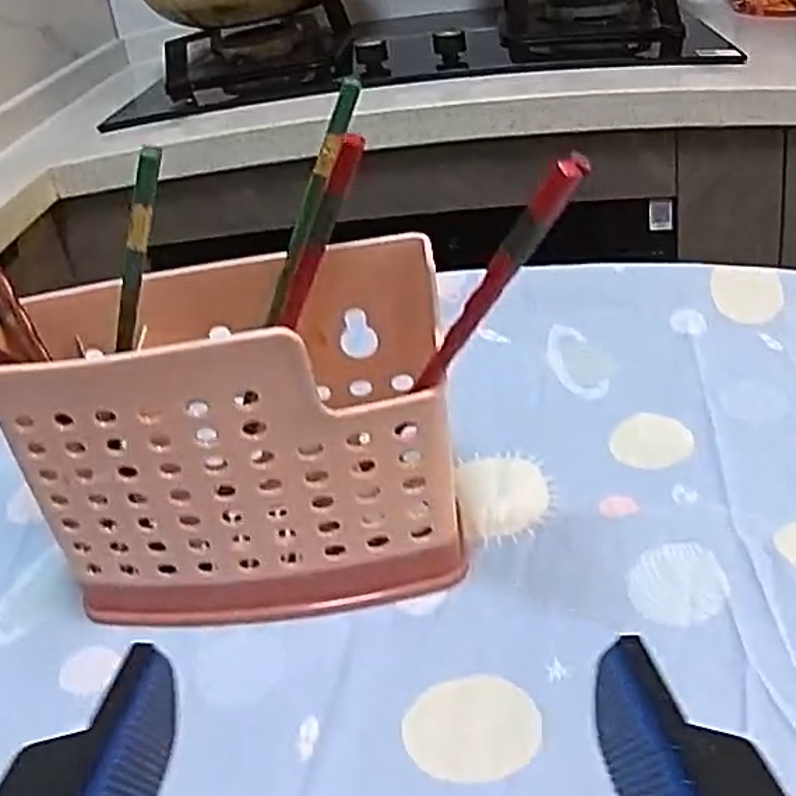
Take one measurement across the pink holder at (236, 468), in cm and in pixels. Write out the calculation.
Real size ≈ 15.9 cm
Edge pixels: (193, 267), (247, 621)
Apparent size = √((247 − 193)² + (621 − 267)²) = 358 px
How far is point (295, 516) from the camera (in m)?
0.356
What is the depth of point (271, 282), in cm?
35.6
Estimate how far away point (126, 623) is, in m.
0.392
